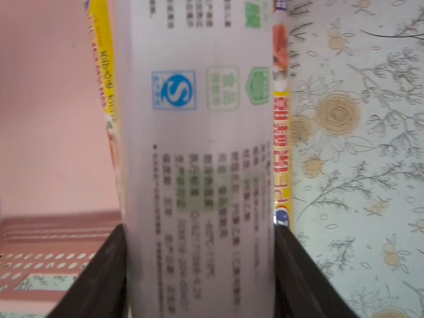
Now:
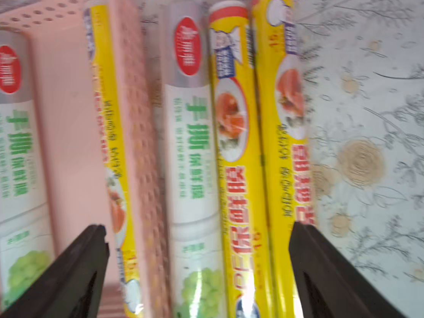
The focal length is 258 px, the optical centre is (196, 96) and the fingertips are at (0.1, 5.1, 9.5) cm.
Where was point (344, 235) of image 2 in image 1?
[315, 176]
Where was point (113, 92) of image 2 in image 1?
[108, 43]
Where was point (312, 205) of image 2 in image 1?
[287, 149]
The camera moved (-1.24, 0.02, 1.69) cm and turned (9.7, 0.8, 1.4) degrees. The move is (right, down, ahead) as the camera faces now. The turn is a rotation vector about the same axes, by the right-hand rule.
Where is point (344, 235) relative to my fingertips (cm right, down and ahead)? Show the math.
In image 1: (315, 176)
Lens distortion: small
Without the rotation = (315, 176) rotated by (-9.7, -0.8, -1.4) degrees = (321, 223)
Shift in x = 321 - 344 = -23 px
Pixels from centre = 321 - 196 = 125 px
Depth = (focal length · move right - pixels from centre · move ahead) / shift = (258 · (-1.24) - 125 · 1.69) / (-23) = (-319.92 - 211.25) / (-23) = -531.17 / (-23) = 23.1 cm
Right of the camera ≈ 13.3 cm
Down from the camera ≈ 11.6 cm
Offset = (right, down, depth) - fingertips = (13.3, 11.6, 23.1) - (0.1, 5.1, 9.5) = (13.2, 6.5, 13.6) cm
Between the fingers? no
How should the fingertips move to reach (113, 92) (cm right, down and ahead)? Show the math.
In image 1: (108, 43)
Lens distortion: small
Without the rotation = (108, 43) rotated by (-9.7, -0.8, -1.4) degrees = (105, 89)
Shift in x = 105 - 113 = -8 px, too small to triangulate
Estimated depth ≈ 24.6 cm
Right of the camera = (x - centre x) · depth / focal length = (113 - 196) · 24.6 / 258 = -7.9 cm
Down from the camera = (y - centre y) · depth / focal length = (92 - 96) · 24.6 / 258 = -0.4 cm
Offset = (right, down, depth) - fingertips = (-7.9, -0.4, 24.6) - (0.1, 5.1, 9.5) = (-8.0, -5.5, 15.1) cm
Between the fingers? no
